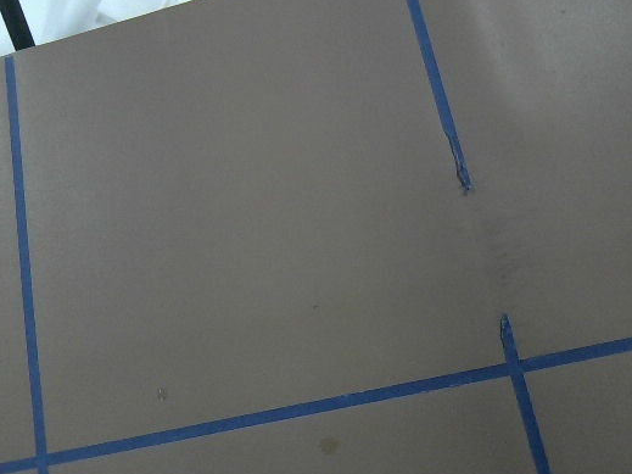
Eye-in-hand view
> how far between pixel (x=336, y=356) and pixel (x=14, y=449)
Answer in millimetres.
about 294 millimetres
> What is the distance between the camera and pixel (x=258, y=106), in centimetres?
about 52.2 centimetres
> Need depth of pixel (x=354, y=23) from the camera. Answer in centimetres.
about 52.8 centimetres
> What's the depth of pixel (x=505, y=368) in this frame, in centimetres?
about 44.1 centimetres
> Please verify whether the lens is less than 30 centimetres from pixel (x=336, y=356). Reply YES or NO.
NO
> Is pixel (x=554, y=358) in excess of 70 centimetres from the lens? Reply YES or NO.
NO
